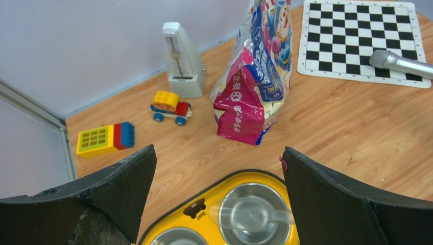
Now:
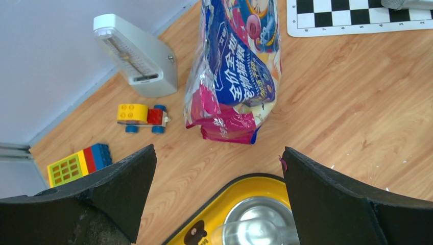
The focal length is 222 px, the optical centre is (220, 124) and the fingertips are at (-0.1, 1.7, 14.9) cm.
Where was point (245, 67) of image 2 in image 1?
[266, 66]
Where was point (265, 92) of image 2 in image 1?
[277, 87]
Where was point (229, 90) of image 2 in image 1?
[255, 68]
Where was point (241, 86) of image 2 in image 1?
[263, 72]
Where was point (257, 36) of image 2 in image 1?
[277, 52]
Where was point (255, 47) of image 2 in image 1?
[274, 59]
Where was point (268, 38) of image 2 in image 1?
[284, 58]
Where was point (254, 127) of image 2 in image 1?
[262, 124]
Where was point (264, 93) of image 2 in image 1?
[277, 87]
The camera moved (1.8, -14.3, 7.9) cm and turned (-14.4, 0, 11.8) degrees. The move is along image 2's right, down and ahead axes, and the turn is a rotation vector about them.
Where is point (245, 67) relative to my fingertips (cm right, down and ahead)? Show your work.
Match in image 1: (266, 66)
Lens distortion: small
Corrected for the turn = (266, 66) rotated by (14.4, 0, -11.8) degrees = (251, -8)
Disparity in y = -8 − 67 = -75 px
Pixels from centre = -8 − 124 = -132 px
Depth = (focal length × move down − pixels from centre × move ahead) / disparity = (222 × (-14.3) − (-132) × 7.9) / (-75) = (-3174.6 − (-1042.8)) / (-75) = -2131.8 / (-75) = 28.4 cm
Right of the camera = (x − centre x) × depth / focal length = (245 − 220) × 28.4 / 222 = 3.2 cm
Down from the camera = (y − centre y) × depth / focal length = (67 − 124) × 28.4 / 222 = -7.3 cm
From the fingertips = (right, down, depth) − fingertips = (3.2, -7.3, 28.4) − (-0.1, 1.7, 14.9) = (3.3, -9.0, 13.5) cm
If I closed now, would that point be between the fingertips? no
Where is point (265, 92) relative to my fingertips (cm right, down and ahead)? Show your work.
Match in image 1: (277, 87)
Lens distortion: small
Corrected for the turn = (277, 87) rotated by (14.4, 0, -11.8) degrees = (266, 14)
Disparity in y = 14 − 92 = -78 px
Pixels from centre = 14 − 124 = -110 px
Depth = (focal length × move down − pixels from centre × move ahead) / disparity = (222 × (-14.3) − (-110) × 7.9) / (-78) = (-3174.6 − (-869)) / (-78) = -2305.6 / (-78) = 29.6 cm
Right of the camera = (x − centre x) × depth / focal length = (265 − 220) × 29.6 / 222 = 6.0 cm
Down from the camera = (y − centre y) × depth / focal length = (92 − 124) × 29.6 / 222 = -4.3 cm
From the fingertips = (right, down, depth) − fingertips = (6.0, -4.3, 29.6) − (-0.1, 1.7, 14.9) = (6.1, -6.0, 14.7) cm
If I closed now, would that point be between the fingertips? no
